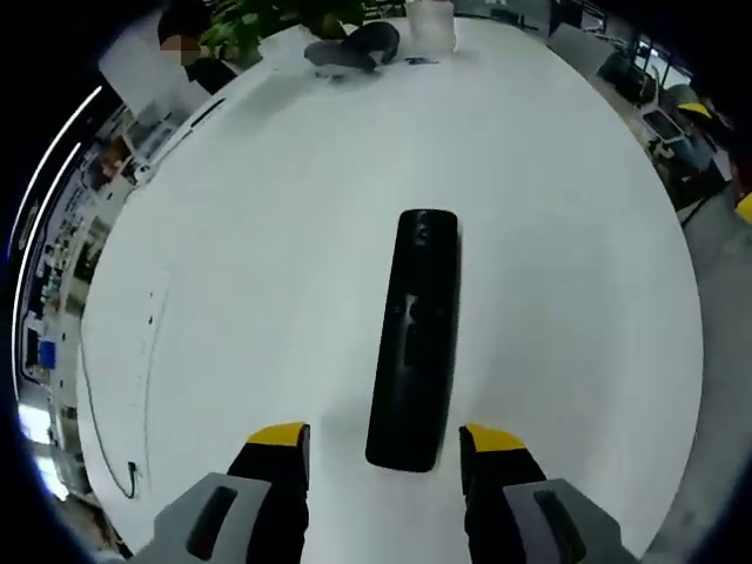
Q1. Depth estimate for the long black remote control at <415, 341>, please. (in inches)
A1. 5.1 in

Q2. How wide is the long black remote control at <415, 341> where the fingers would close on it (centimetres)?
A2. 4.1 cm

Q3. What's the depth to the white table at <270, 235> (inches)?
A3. 7.1 in

